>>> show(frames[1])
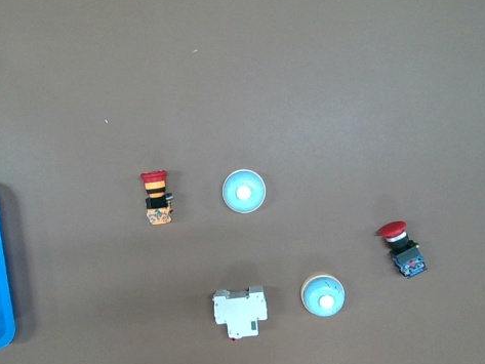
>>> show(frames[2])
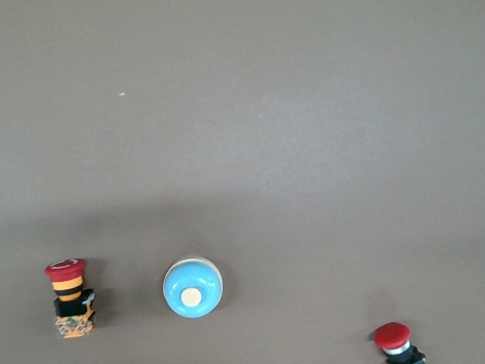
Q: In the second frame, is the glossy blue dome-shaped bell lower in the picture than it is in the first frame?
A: Yes.
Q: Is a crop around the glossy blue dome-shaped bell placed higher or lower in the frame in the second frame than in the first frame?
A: Lower.
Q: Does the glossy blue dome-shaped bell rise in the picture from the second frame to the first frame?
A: Yes.
